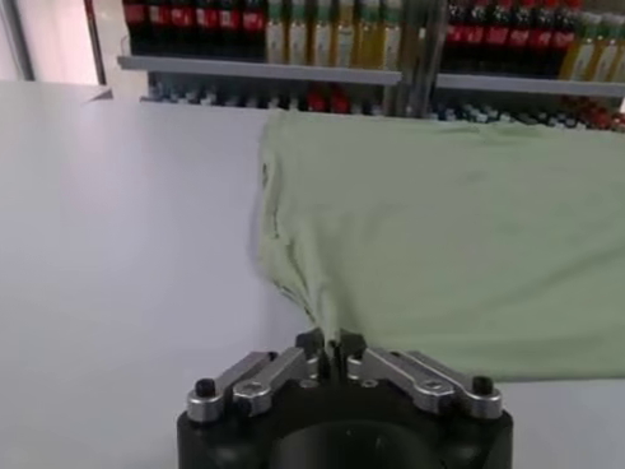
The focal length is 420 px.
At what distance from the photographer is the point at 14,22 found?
72.47 inches

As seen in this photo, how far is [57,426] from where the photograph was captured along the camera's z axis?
0.218 m

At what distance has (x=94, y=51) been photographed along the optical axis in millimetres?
1219

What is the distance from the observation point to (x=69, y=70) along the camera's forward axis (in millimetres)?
2025

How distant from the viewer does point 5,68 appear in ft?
6.296

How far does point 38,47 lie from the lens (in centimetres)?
196.0

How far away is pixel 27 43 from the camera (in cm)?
193.6
